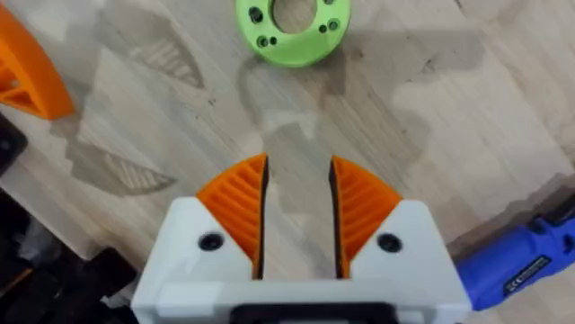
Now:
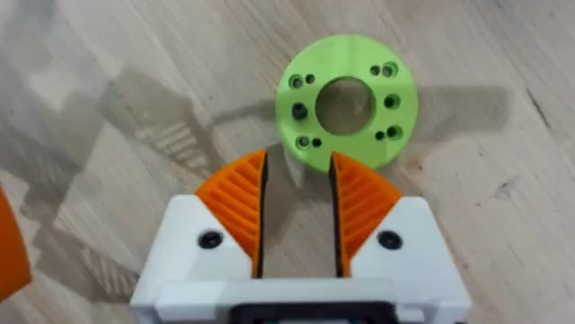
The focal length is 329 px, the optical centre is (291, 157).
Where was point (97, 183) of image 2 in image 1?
[105, 99]
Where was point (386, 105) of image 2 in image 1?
[325, 1]
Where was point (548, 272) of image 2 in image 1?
[468, 128]
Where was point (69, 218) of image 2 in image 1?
[89, 131]
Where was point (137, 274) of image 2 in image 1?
[150, 170]
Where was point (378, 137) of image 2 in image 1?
[322, 30]
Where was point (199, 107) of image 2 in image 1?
[176, 24]
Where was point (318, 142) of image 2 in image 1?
[274, 40]
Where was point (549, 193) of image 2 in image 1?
[465, 64]
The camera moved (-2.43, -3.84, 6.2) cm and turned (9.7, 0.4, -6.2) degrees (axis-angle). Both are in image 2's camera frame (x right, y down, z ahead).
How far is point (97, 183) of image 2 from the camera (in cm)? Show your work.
Same point in image 1: (105, 99)
Lens distortion: small
Without the rotation = (105, 99) rotated by (-9.7, -0.4, 6.2) degrees = (110, 136)
Parallax in y = 136 - 183 = -47 px
Pixels from centre = 136 - 157 = -21 px
Depth = (focal length * move down - pixels from centre * move ahead) / parallax = (329 * (-3.84) - (-21) * 6.2) / (-47) = (-1263.36 - (-130.2)) / (-47) = -1133.16 / (-47) = 24.1 cm
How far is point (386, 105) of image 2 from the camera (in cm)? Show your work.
Same point in image 1: (325, 1)
Lens distortion: small
Without the rotation = (325, 1) rotated by (-9.7, -0.4, 6.2) degrees = (333, 69)
Parallax in x = 333 - 386 = -53 px
Pixels from centre = 333 - 291 = 42 px
Depth = (focal length * move right - pixels from centre * move ahead) / parallax = (329 * (-2.43) - 42 * 6.2) / (-53) = (-799.47 - 260.4) / (-53) = -1059.87 / (-53) = 20.0 cm
